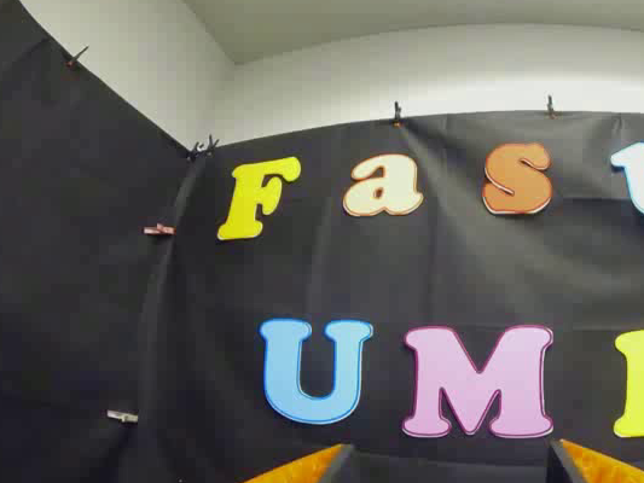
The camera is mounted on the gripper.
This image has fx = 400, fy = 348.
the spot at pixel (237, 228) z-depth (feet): 4
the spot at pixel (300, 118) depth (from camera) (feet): 5
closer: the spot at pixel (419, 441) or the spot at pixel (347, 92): spot at pixel (419, 441)
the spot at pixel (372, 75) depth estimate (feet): 5
